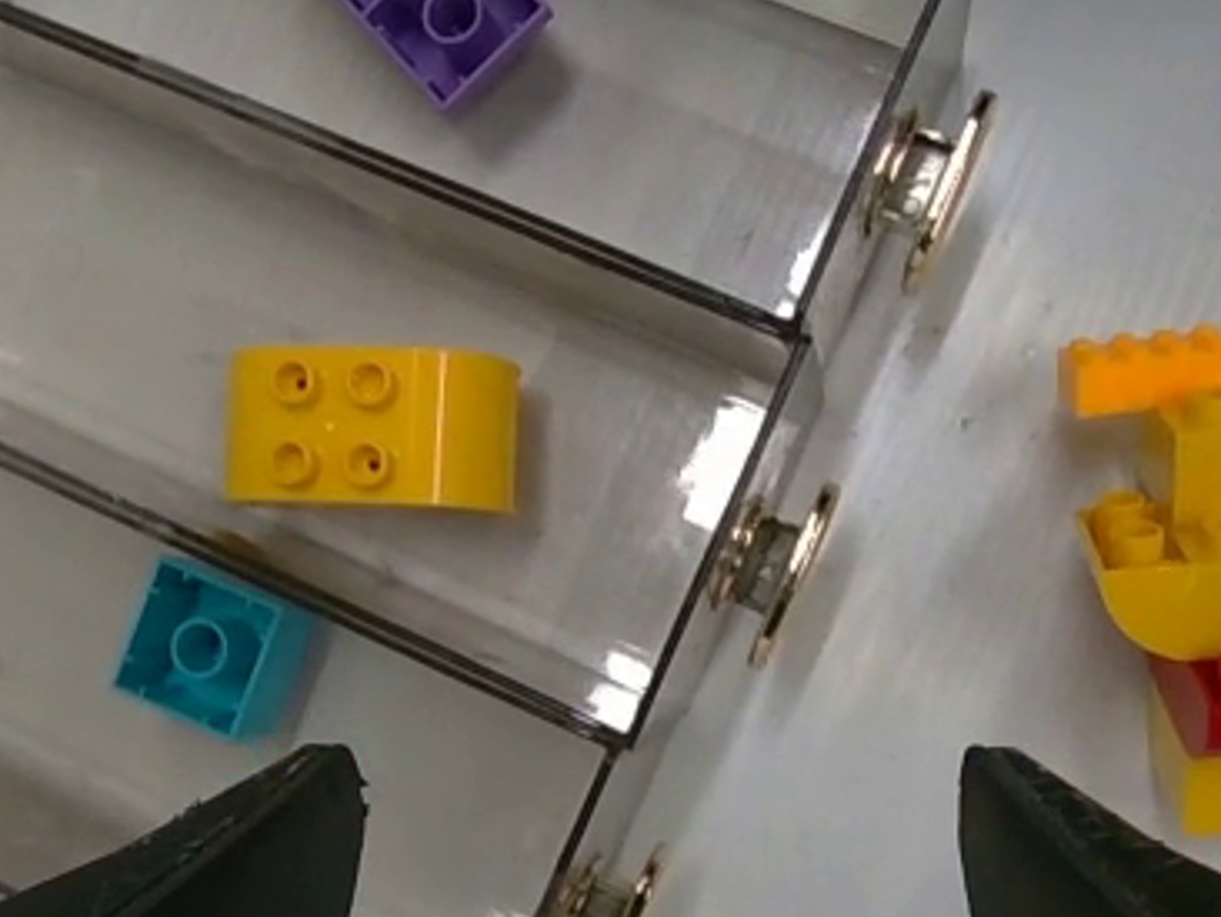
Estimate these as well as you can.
Is a gripper opening of 2 centimetres too small to fit around the yellow brick at pixel 368,428? Answer: Yes
Does the yellow brick at pixel 368,428 need moving right or left to be centred horizontally in the frame? Answer: Right
